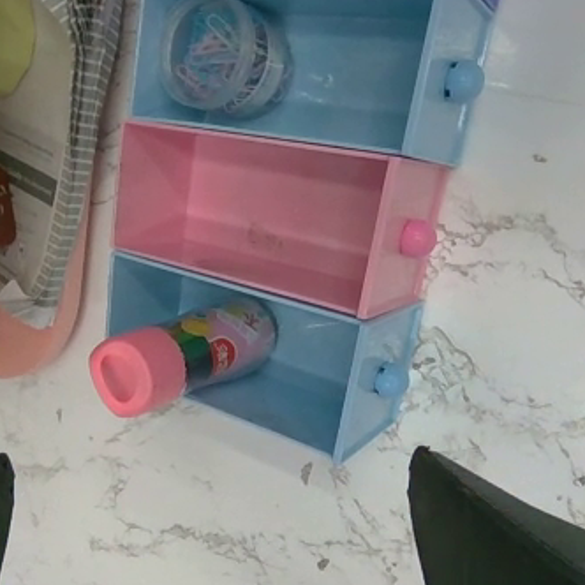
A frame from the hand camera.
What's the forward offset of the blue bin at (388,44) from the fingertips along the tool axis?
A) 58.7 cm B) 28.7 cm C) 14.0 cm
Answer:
B
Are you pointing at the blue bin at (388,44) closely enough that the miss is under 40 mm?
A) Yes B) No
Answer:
B
